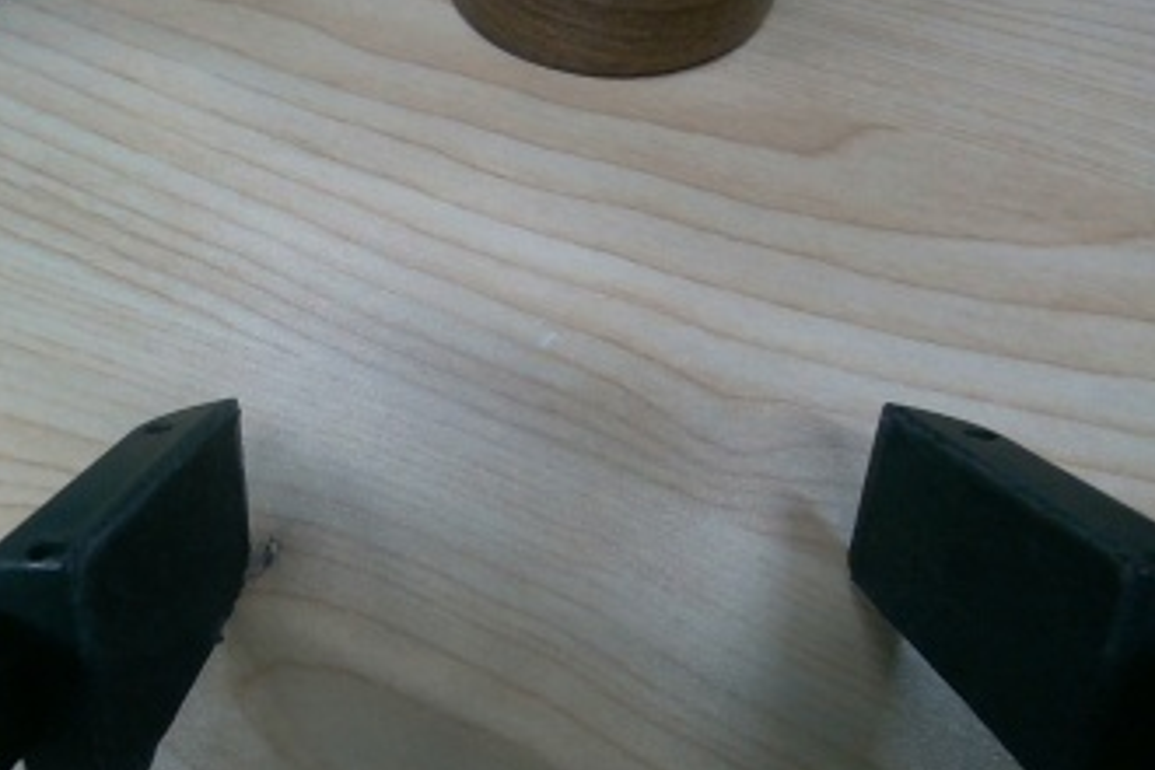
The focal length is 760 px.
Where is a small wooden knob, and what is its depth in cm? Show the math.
Position in the image: (614, 36)
Endpoints: (488, 35), (747, 35)
Apparent span = 747 - 488 = 259 px
Actual span ~ 4.9 cm
Depth = focal length * actual span / apparent span = 760 * 4.9 / 259 = 14.4 cm
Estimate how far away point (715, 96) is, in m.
0.14
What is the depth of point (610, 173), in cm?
13.2
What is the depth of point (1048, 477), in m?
0.07
